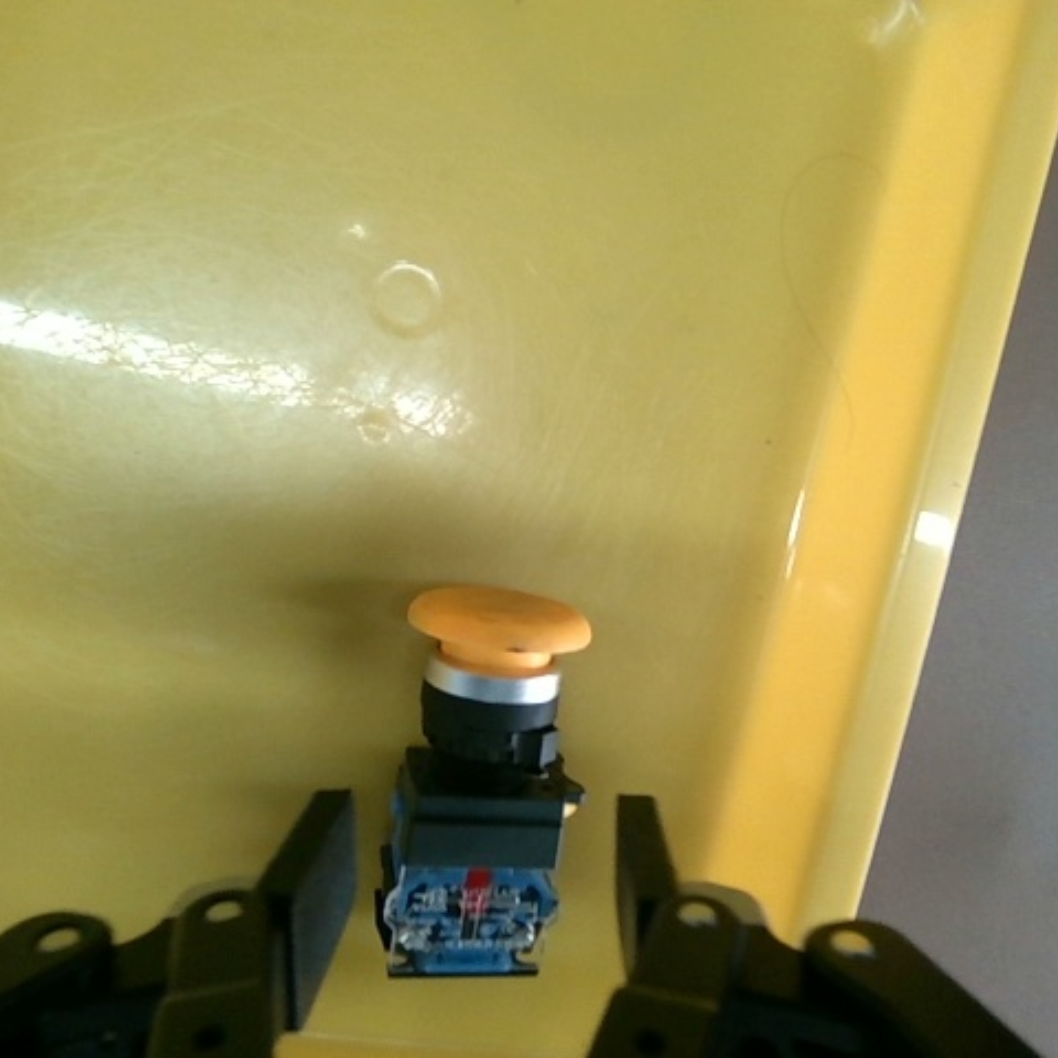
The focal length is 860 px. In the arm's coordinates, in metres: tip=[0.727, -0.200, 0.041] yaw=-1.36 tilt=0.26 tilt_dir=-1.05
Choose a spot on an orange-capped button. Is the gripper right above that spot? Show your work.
Orange-capped button: at (490, 761)
Going straight down, the gripper lands at: (479, 823)
Offset right in the image ~ 0.003 m
Offset up in the image ~ 0.012 m
Image right, in the arm's axes = (cos(yaw), sin(yaw)) = (cos(-1.36), sin(-1.36)) = (0.209, -0.978)
Image up, in the arm's axes = (-sin(yaw), cos(yaw)) = (0.978, 0.209)
Move = offset right * image right + offset up * image up = 0.003 * (0.209, -0.978) + 0.012 * (0.978, 0.209) = (0.012, 0.000) m
Target = tip + move = (0.727, -0.200) + (0.012, 0.000) = (0.739, -0.200) m
Distance to move = sqrt(0.012**2 + 0.000**2) = 0.012 m
Lined up (within 0.02 m)? 0.012 < 0.02, so yes
